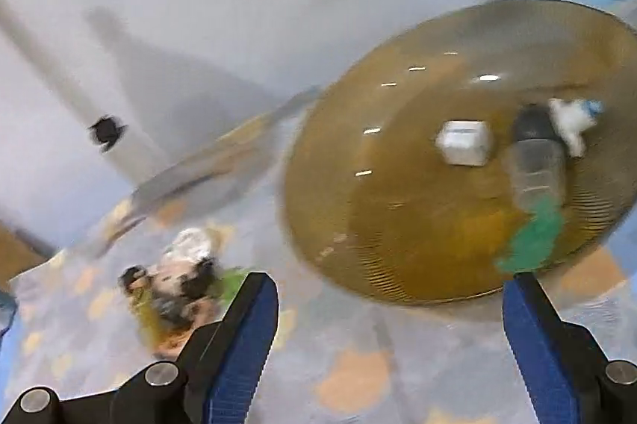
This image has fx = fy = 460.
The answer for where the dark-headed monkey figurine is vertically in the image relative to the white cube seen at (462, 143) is down.
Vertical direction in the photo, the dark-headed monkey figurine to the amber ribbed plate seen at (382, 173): up.
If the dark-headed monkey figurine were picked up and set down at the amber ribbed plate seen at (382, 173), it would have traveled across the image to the right.
